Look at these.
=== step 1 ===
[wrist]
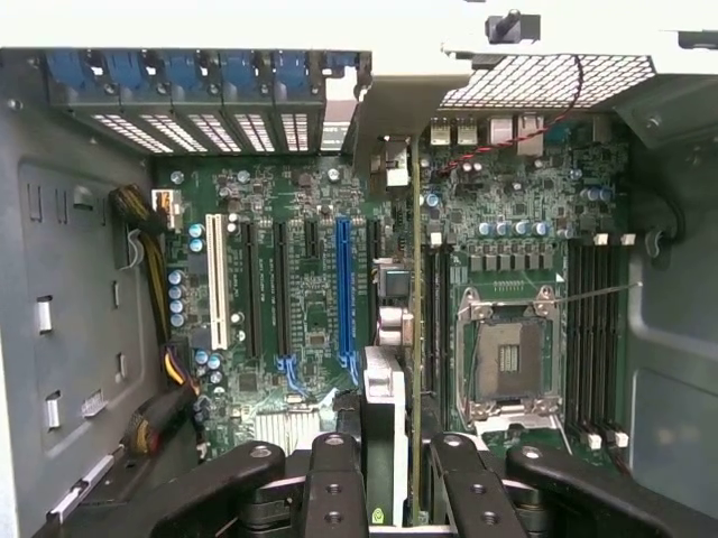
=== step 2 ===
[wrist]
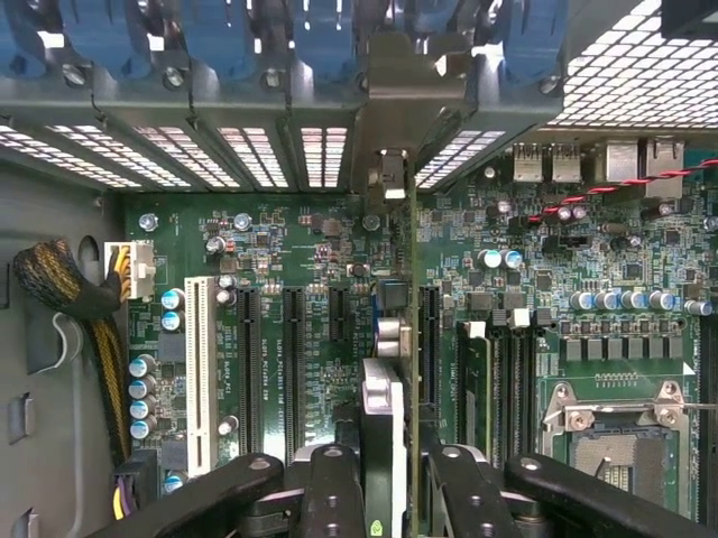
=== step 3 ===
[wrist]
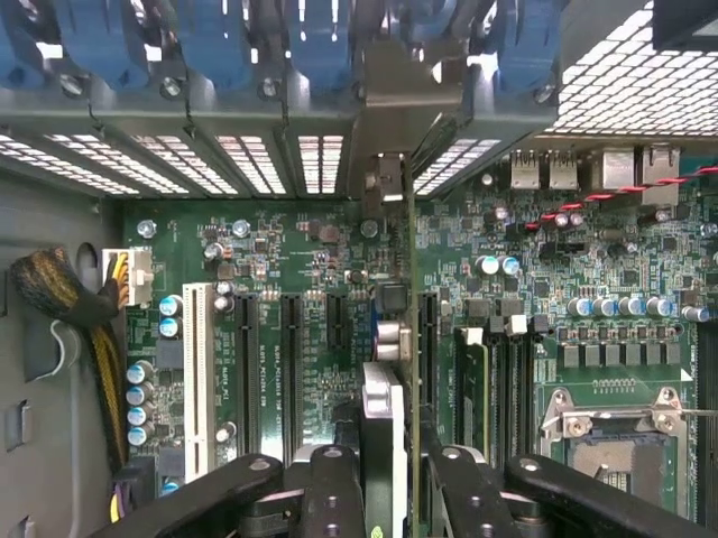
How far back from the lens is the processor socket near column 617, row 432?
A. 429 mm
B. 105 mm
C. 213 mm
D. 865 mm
C.
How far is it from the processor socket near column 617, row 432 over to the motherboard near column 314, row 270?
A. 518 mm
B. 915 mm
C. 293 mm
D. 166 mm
D.
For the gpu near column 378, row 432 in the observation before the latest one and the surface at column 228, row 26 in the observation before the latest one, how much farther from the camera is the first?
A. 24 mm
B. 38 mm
B.
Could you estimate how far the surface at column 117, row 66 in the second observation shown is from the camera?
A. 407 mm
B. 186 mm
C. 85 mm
C.
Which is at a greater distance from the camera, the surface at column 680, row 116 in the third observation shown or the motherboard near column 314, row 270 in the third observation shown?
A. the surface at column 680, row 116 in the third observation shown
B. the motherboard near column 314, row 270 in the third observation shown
B.
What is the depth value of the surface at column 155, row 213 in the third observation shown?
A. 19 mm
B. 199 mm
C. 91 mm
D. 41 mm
B.
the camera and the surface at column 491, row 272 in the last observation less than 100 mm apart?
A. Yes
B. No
B.
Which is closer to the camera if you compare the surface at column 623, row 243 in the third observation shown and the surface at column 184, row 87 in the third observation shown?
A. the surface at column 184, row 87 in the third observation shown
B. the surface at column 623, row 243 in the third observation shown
A.
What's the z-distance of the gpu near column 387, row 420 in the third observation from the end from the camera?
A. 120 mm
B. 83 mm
A.
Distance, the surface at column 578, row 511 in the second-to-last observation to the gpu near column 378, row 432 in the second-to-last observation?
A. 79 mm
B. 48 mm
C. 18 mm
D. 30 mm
B.
